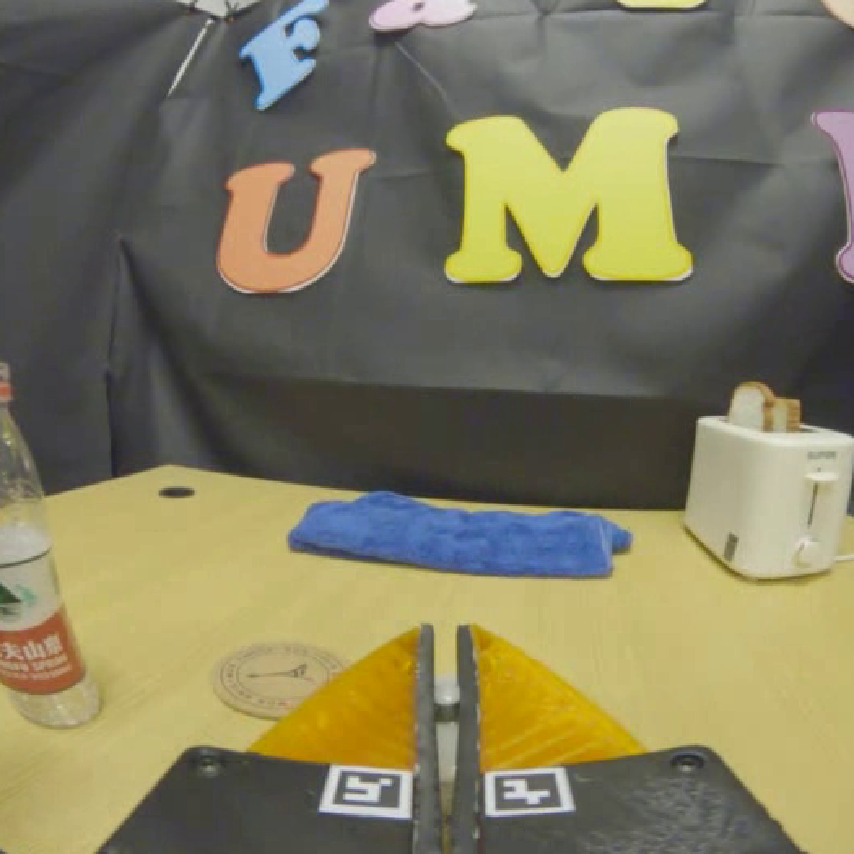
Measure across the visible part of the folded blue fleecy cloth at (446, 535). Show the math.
Physical span ≈ 36.2 cm
Edge pixels: (299, 520), (617, 553)
Span in the image = √((617 - 299)² + (553 - 520)²) = 320 px
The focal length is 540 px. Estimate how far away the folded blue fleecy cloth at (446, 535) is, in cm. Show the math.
Distance from the camera = focal length · physical span / span in the image = 540 · 36.2 / 320 = 61.1 cm
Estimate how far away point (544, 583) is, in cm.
49.9
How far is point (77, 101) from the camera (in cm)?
73.4
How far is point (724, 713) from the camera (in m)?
0.254
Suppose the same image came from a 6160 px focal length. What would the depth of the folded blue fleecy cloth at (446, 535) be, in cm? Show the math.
Distance from the camera = focal length · physical span / span in the image = 6160 · 36.2 / 320 = 696.9 cm
